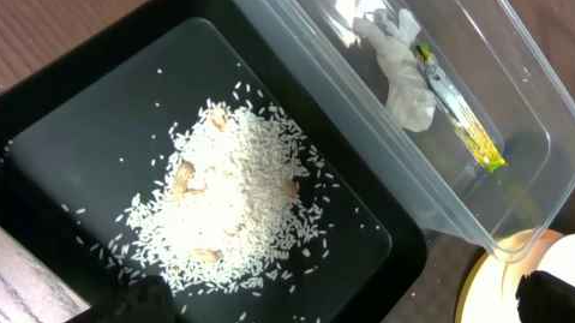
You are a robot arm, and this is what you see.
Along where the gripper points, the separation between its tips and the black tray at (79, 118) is 6.7 inches.
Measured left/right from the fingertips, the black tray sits 6.9 inches left.
